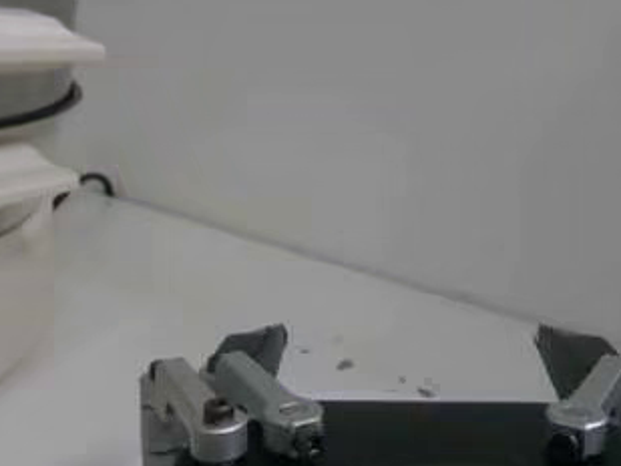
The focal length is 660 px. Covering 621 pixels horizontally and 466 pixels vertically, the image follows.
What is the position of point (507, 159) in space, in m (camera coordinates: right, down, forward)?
(0.158, -0.058, 0.509)

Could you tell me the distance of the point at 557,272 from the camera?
1.700ft

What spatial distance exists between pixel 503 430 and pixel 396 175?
408 millimetres

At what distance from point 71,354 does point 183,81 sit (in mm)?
286

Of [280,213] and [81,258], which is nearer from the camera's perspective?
[81,258]

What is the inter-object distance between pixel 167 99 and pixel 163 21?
71mm

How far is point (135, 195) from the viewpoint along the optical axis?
662 mm

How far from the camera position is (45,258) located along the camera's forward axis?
380 millimetres

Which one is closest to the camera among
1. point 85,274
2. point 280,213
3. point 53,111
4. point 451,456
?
point 451,456

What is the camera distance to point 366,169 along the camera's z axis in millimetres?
560

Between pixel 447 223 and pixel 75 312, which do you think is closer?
pixel 75 312

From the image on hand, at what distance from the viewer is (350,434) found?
0.16 meters

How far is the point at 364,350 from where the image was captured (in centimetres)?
46.0

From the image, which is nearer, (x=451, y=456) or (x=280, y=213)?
(x=451, y=456)

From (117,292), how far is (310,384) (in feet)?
0.54

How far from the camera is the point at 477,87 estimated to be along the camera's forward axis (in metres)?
0.50

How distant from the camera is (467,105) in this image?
0.51 meters

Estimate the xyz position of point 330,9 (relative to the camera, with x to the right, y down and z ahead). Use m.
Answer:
(0.017, -0.187, 0.538)

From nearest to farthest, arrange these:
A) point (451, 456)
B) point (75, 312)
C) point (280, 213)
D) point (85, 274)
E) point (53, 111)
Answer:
point (451, 456)
point (53, 111)
point (75, 312)
point (85, 274)
point (280, 213)

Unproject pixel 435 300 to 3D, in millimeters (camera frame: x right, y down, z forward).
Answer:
(106, 56, 550)

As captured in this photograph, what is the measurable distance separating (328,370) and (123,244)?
0.758ft

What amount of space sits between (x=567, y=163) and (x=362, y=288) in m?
0.19

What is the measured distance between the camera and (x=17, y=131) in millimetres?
305
